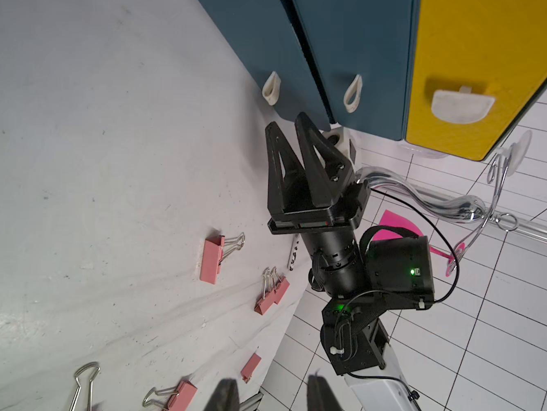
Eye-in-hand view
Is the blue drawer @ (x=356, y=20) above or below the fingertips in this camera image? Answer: above
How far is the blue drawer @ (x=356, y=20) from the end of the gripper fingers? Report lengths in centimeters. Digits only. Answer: 18.9
